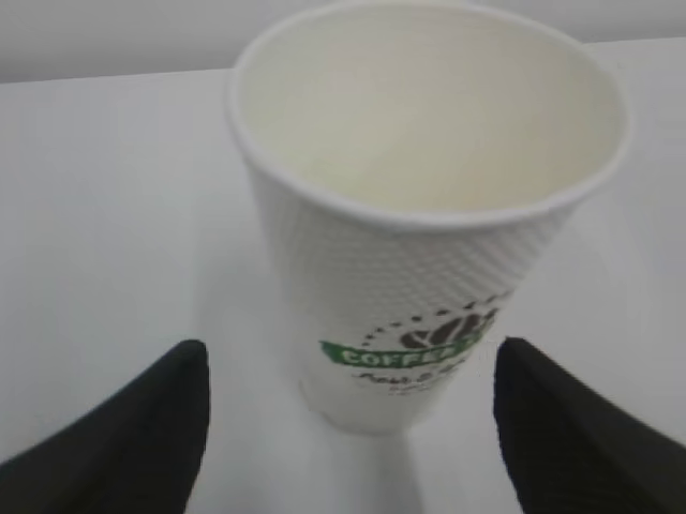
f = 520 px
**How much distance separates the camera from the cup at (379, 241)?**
around 90 millimetres

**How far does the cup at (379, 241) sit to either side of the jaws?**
right 4 millimetres

